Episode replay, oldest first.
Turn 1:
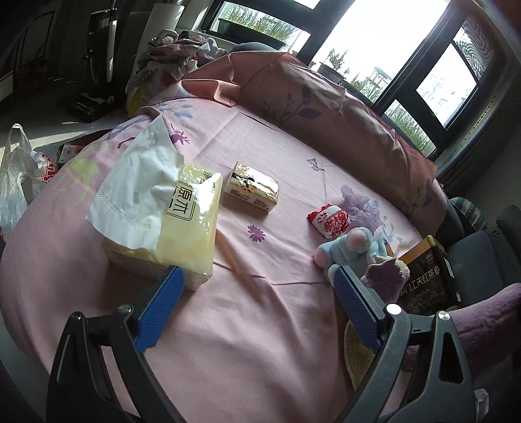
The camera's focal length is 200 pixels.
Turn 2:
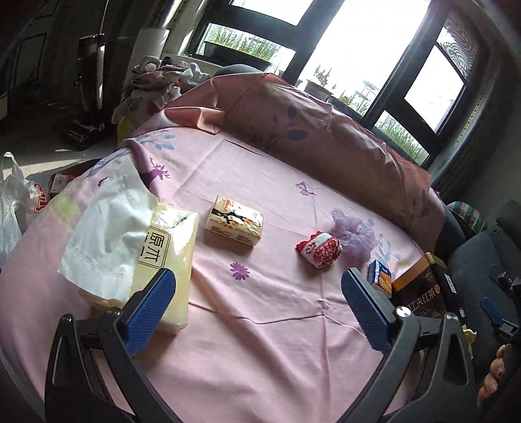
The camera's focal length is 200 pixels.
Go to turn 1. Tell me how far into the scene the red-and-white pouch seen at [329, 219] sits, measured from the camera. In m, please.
roughly 0.301m
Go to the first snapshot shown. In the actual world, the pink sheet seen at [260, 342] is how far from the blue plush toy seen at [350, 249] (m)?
roughly 0.149m
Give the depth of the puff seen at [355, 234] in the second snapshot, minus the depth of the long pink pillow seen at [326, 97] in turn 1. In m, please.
-0.163m
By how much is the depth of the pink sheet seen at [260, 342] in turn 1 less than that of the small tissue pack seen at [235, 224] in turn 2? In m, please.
0.092m
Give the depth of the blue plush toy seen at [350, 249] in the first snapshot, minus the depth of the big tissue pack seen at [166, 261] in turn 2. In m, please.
0.078m
